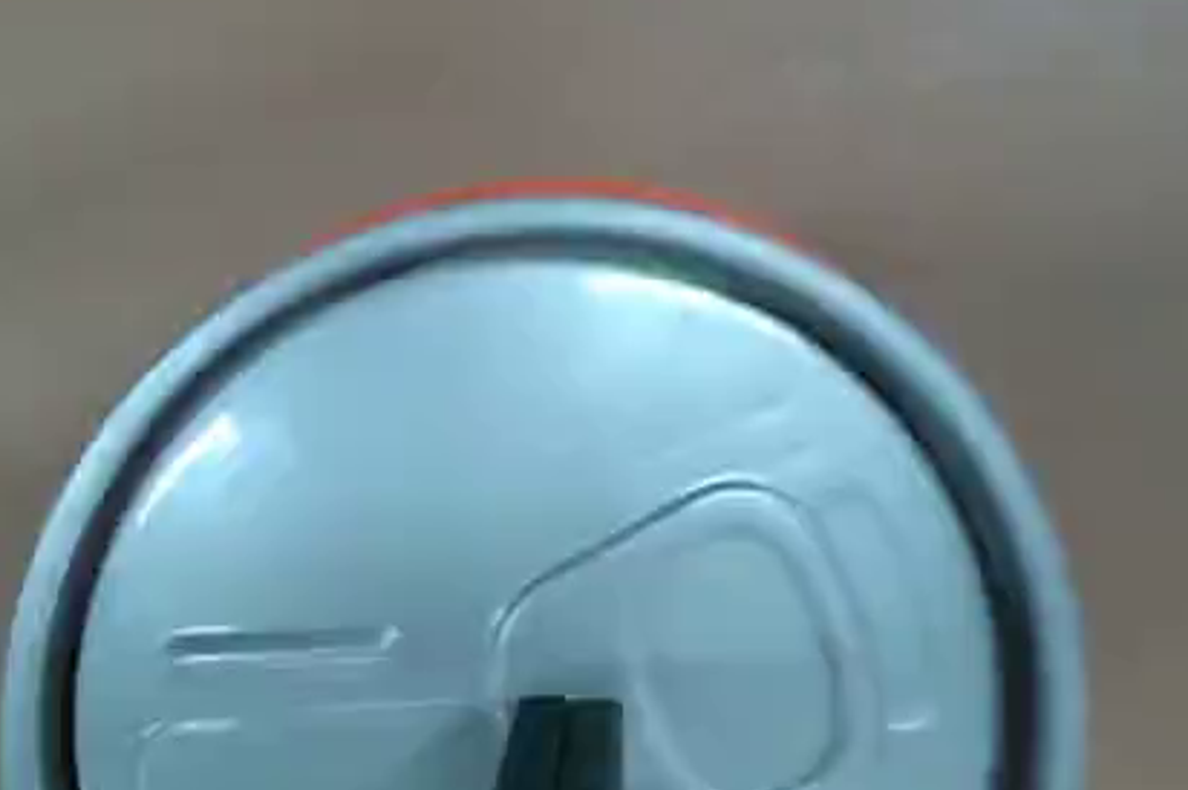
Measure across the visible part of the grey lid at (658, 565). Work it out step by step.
Physical size ≈ 15.3 cm
Opposite edges: (34, 571), (1057, 562)
Apparent size = √((1057 − 34)² + (571 − 562)²) = 1023 px
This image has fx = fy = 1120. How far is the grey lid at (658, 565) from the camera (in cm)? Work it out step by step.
Depth = focal length × physical size ÷ apparent size = 1120 × 15.3 ÷ 1023 = 16.8 cm
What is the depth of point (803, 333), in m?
0.17
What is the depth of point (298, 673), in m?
0.16
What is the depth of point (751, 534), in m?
0.17
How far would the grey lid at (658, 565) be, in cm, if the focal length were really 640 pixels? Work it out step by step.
Depth = focal length × physical size ÷ apparent size = 640 × 15.3 ÷ 1023 = 9.6 cm
